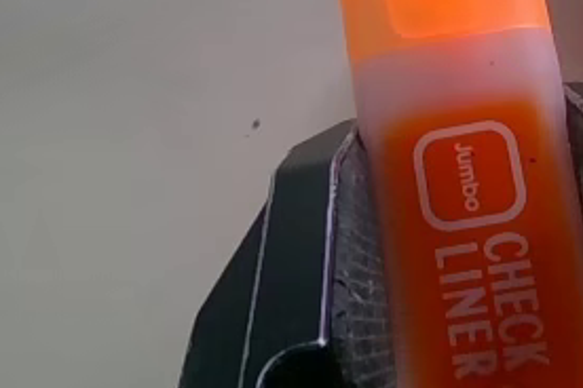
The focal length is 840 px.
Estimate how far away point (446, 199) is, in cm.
8.9
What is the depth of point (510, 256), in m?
0.087
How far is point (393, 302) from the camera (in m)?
0.089
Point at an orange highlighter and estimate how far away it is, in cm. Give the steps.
Position in the image: (508, 380)
Edges: (367, 153), (564, 125)
Span in pixels = √((564 - 367)² + (153 - 125)²) = 199 px
Actual span ≈ 2.2 cm
Depth = focal length · actual span / span in pixels = 840 · 2.2 / 199 = 9.3 cm
